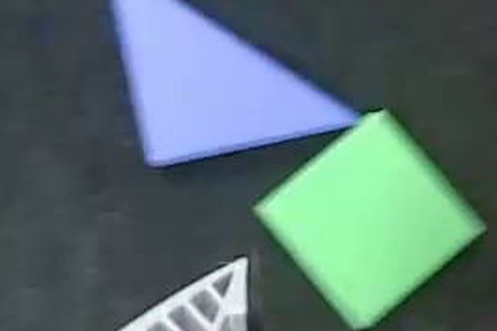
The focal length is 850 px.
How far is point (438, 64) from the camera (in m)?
0.19
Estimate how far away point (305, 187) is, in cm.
19.0
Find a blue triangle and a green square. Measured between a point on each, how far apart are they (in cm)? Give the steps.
Blue triangle: pixel (210, 81), depth ≈ 19.2 cm
Green square: pixel (372, 217), depth ≈ 19.0 cm
Gap across the image ≈ 4.8 cm
Depth gap = 19.2 - 19.0 = 0.2 cm
Distance = √(gap across the image² + depth gap²) = √(4.8² + 0.2²) = 4.8 cm
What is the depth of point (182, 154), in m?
0.19
